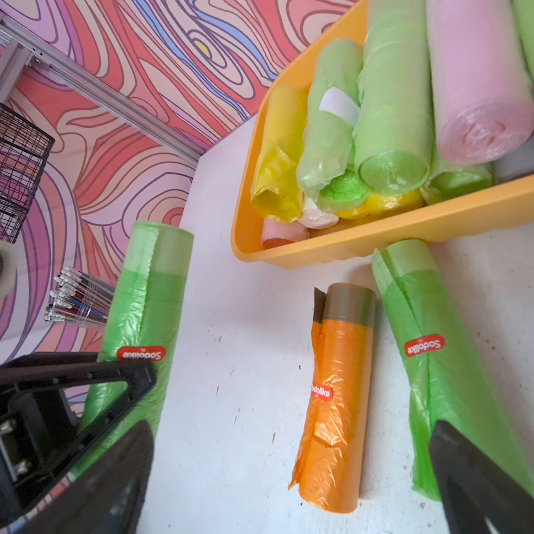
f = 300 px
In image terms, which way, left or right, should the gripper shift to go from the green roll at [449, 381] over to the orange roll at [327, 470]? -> Left.
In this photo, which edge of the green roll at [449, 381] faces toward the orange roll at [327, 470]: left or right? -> Left.
